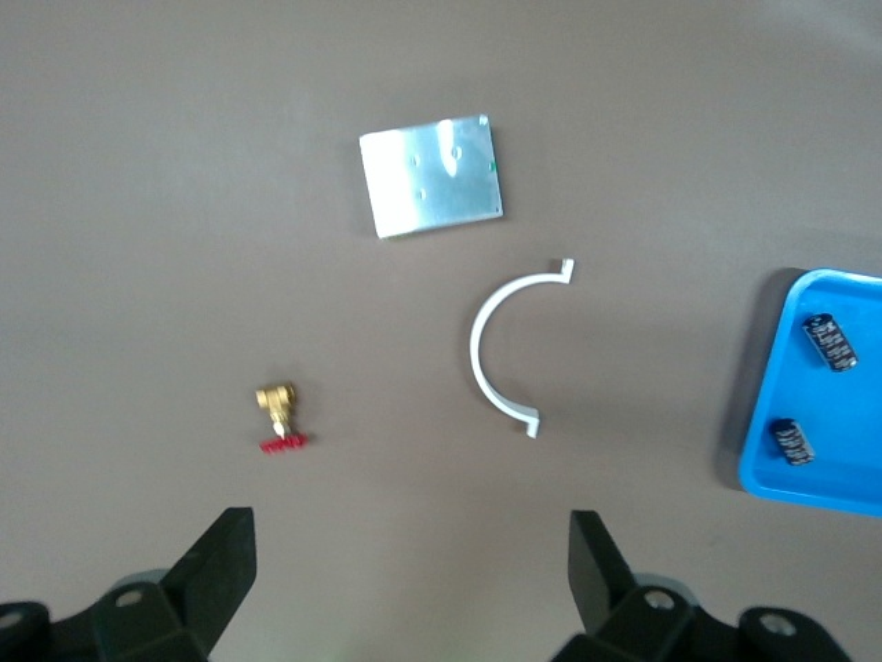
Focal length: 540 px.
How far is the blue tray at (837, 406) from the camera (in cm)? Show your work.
True span: about 26.1 cm
Edge pixels: (808, 503), (845, 272)
Apparent span = sqrt((845 - 808)^2 + (503 - 272)^2) = 234 px
Depth = focal length * true span / apparent span = 540 * 26.1 / 234 = 60.2 cm
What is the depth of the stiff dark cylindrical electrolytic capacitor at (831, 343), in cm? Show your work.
True span: about 6.7 cm
Edge pixels: (814, 316), (847, 368)
Apparent span = sqrt((847 - 814)^2 + (368 - 316)^2) = 62 px
Depth = focal length * true span / apparent span = 540 * 6.7 / 62 = 58.4 cm
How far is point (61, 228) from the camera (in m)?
0.583
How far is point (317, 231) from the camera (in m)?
0.582
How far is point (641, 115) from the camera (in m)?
0.560
